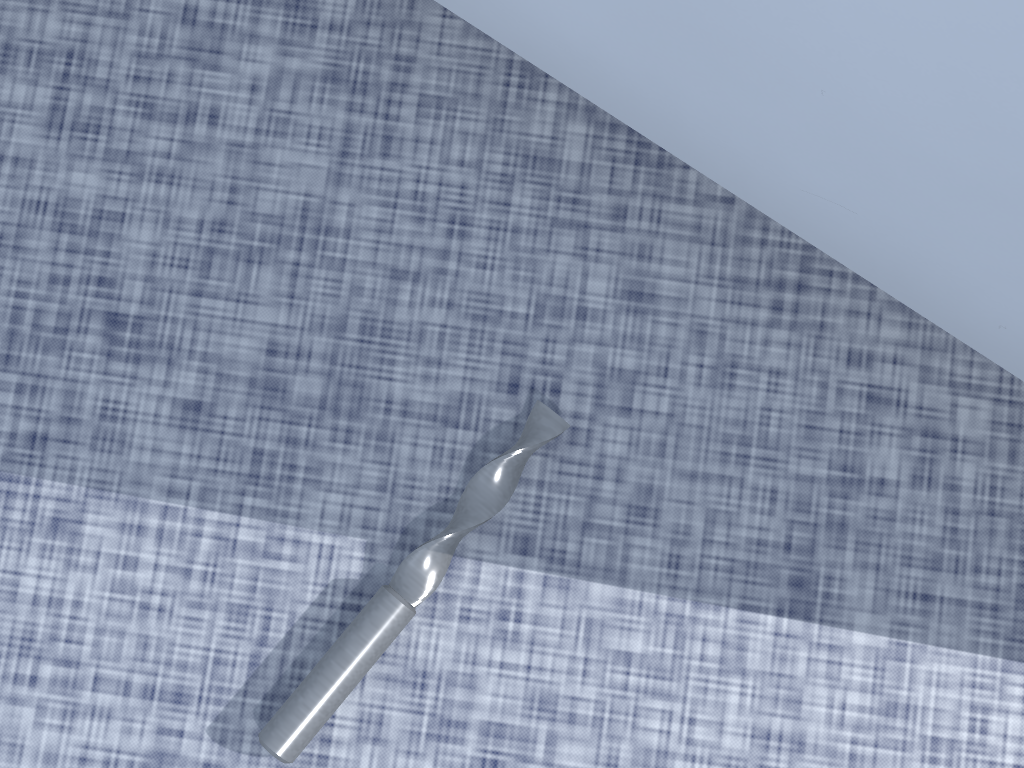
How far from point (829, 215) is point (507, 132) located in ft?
0.239

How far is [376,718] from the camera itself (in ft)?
0.955

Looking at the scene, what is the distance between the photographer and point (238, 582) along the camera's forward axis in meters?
0.295

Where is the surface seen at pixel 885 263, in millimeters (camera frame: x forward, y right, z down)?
(291, 77, -25)

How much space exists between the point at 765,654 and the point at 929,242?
0.091 m

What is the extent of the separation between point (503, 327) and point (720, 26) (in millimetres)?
88

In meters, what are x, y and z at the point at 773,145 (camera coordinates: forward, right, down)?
(0.273, 0.050, -0.046)

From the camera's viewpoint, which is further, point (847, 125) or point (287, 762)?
point (287, 762)

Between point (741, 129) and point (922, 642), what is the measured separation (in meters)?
0.113

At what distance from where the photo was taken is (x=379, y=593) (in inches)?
11.34

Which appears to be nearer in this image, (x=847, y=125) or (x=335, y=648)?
(x=847, y=125)

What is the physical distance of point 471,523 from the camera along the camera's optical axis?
0.289 m

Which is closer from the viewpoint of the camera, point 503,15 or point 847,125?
point 847,125

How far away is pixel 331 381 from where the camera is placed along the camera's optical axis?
30.2cm

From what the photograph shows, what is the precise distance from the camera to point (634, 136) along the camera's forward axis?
1.020ft

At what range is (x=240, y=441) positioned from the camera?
0.300 m

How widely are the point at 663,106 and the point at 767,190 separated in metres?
0.028

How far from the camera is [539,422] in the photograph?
11.60 inches

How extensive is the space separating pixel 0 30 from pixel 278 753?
169mm

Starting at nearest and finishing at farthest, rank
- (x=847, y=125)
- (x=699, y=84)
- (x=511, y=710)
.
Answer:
(x=847, y=125)
(x=699, y=84)
(x=511, y=710)

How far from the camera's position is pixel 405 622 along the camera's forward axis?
0.945ft

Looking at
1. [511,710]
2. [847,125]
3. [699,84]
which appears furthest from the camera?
[511,710]

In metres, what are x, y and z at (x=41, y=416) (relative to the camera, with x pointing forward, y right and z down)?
(0.301, -0.100, 0.007)
